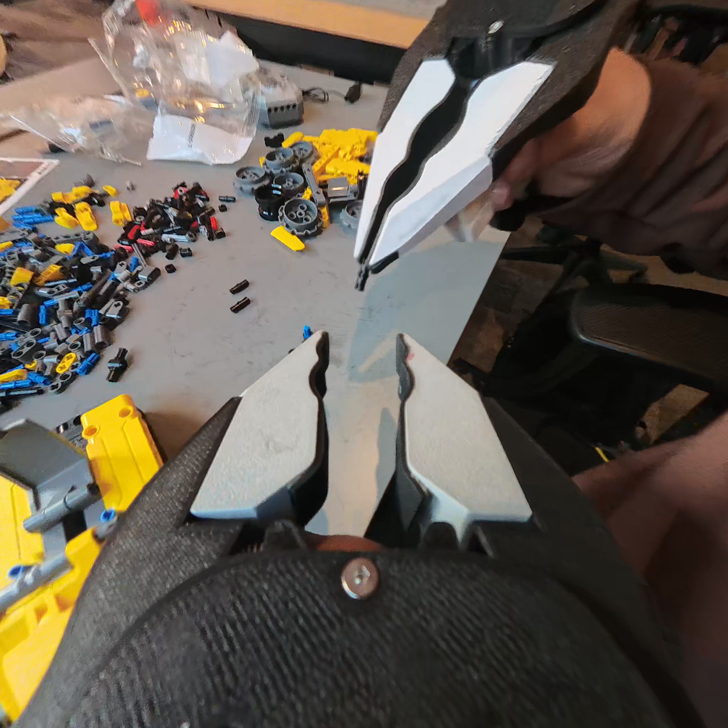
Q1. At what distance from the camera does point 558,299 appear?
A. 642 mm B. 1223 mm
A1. A

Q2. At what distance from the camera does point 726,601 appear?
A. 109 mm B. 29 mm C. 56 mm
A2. A

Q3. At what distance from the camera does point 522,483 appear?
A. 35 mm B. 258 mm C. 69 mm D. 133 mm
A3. C

